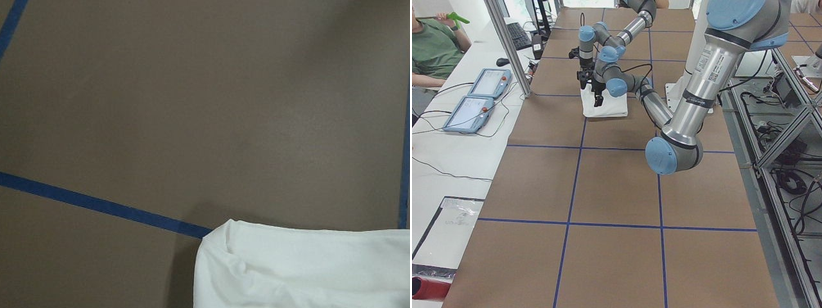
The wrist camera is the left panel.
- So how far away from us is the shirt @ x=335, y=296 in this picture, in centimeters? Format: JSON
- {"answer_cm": 33.3}
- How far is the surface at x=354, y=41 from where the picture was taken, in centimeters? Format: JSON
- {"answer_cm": 41.0}
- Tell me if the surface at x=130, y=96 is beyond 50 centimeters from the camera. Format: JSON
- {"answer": false}
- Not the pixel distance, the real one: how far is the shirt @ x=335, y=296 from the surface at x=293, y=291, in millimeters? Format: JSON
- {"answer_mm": 40}
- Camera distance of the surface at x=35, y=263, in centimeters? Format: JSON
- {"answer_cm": 28.2}
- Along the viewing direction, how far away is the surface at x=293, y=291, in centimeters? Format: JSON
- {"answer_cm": 32.4}
